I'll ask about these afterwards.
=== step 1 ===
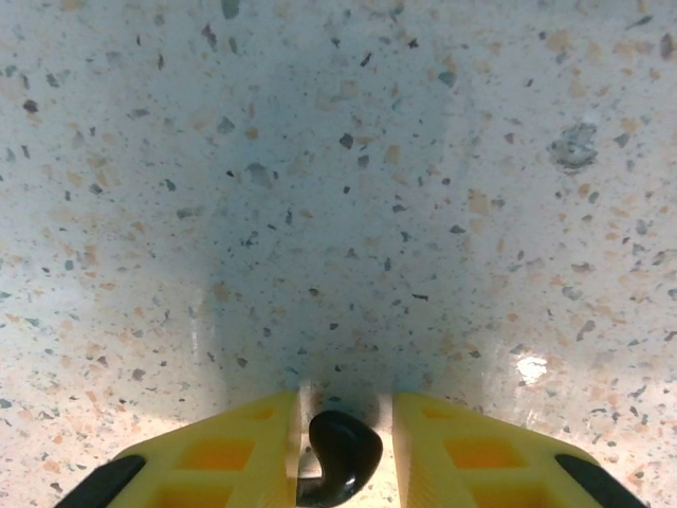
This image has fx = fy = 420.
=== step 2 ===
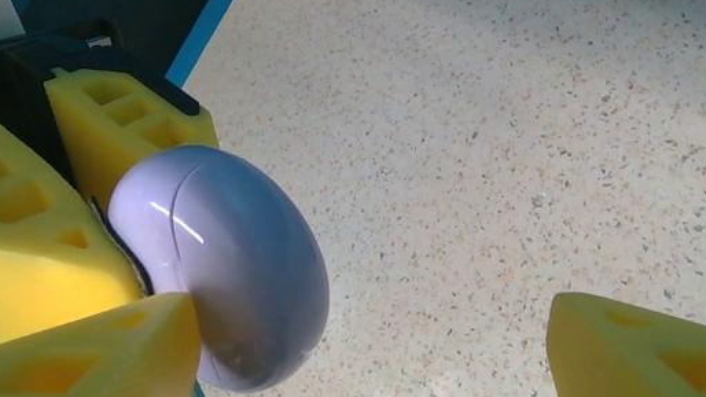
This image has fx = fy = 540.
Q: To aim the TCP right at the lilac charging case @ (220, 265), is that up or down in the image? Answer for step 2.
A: The answer is up.
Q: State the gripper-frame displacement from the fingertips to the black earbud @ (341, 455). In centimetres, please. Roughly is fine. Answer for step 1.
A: The move is 0 centimeters left, 0 centimeters down and 1 centimeter back.
